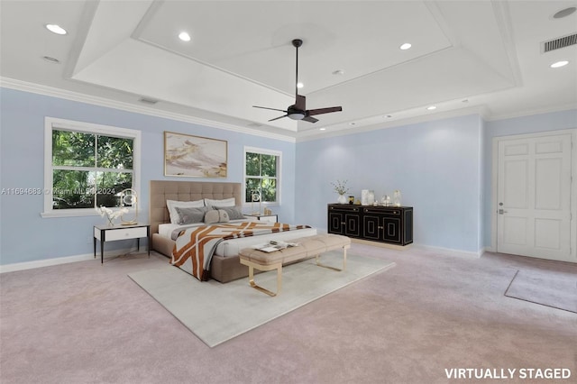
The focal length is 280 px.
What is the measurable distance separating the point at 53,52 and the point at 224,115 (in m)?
2.82

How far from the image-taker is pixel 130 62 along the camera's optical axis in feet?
12.7

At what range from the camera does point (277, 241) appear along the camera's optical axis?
12.9 ft

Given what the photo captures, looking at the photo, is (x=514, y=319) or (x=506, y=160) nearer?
(x=514, y=319)

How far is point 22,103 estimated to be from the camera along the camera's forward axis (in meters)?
3.97

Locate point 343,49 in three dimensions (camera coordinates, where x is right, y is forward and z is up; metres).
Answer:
(0.65, 3.27, 1.67)

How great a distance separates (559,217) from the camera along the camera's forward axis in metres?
4.78

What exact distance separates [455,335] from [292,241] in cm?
215

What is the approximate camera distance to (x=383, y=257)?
16.2 feet

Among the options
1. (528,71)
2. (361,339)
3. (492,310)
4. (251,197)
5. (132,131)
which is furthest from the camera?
(251,197)

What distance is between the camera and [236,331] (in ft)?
7.69

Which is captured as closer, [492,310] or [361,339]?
[361,339]

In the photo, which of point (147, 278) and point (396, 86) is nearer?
point (147, 278)

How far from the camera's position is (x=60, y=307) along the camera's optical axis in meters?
2.78

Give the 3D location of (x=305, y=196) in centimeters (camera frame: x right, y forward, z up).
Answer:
(47, 788, -11)

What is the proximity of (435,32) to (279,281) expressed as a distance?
122 inches

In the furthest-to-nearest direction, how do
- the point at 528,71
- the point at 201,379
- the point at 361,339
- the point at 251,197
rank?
the point at 251,197
the point at 528,71
the point at 361,339
the point at 201,379

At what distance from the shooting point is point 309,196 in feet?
25.5

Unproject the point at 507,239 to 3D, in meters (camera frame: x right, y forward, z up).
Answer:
(4.15, 5.31, -0.90)

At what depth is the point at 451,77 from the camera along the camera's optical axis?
12.7 ft

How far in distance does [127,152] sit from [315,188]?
14.8ft

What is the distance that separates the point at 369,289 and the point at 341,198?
11.5 feet

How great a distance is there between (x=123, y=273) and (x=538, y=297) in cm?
518
